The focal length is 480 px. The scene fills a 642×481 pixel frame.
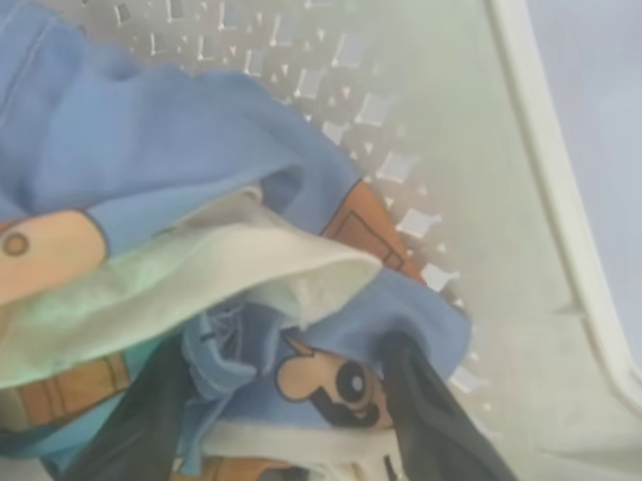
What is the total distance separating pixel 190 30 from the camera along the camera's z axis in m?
0.123

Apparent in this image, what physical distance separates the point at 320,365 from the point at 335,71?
0.211ft

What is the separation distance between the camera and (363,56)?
10.6cm

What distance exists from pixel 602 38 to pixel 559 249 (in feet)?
1.015

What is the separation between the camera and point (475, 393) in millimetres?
115

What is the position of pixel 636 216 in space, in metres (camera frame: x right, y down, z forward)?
(0.211, -0.015, 0.332)

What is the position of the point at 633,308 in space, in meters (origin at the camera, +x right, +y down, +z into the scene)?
(0.206, 0.045, 0.320)

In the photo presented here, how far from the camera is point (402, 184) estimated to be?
113 millimetres

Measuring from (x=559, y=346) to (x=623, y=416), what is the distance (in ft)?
0.057

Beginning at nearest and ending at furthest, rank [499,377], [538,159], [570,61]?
[538,159], [499,377], [570,61]

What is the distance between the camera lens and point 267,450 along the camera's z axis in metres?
0.095

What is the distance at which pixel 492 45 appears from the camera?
3.46 inches

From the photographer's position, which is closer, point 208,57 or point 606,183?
point 208,57

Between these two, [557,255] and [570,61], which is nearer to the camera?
[557,255]

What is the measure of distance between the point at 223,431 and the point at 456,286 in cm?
6.1

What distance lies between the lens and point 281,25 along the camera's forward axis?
0.369ft

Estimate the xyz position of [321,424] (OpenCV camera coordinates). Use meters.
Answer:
(0.000, 0.039, 0.099)

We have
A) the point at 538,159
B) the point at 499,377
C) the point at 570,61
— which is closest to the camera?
the point at 538,159

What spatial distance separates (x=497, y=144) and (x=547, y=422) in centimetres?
6.0

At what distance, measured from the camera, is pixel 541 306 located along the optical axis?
98 millimetres

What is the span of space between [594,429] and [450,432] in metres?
0.041

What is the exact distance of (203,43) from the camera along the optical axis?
0.125 meters
